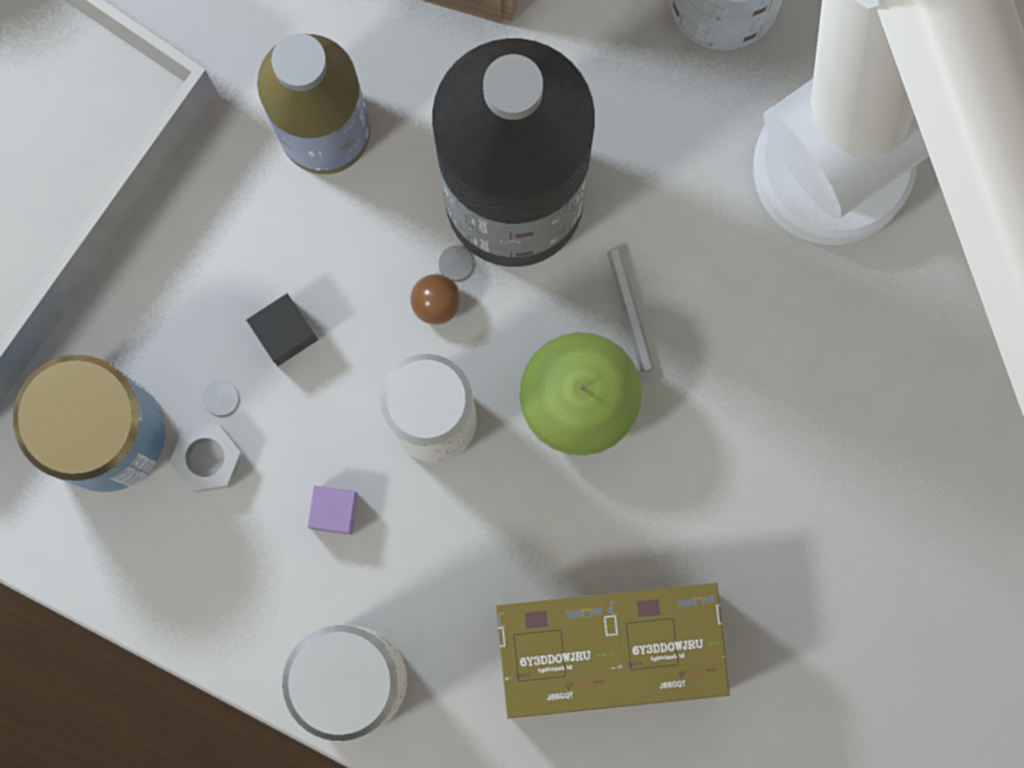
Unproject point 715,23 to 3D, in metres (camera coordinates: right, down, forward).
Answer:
(0.124, -0.220, 1.459)

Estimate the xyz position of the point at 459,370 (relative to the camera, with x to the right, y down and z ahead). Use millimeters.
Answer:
(-30, -8, 1370)

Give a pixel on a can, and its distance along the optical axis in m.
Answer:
(88, 424), 1.388 m

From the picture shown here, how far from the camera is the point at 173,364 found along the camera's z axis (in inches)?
59.17

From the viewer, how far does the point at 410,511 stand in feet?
4.90

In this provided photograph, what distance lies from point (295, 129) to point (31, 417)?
0.23m

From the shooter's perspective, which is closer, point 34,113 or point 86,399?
point 86,399

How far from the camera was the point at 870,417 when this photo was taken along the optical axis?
58.96 inches

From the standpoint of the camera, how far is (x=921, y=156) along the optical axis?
54.31 inches

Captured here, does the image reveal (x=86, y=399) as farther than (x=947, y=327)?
No

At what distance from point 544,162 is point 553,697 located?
1.104 ft

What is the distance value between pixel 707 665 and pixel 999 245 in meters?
0.42

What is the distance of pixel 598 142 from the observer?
151.7 cm

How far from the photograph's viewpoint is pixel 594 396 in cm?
143.0

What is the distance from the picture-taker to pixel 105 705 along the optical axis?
2.16 metres

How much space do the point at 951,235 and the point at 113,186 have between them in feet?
1.72

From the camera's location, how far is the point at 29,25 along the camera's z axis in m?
1.52
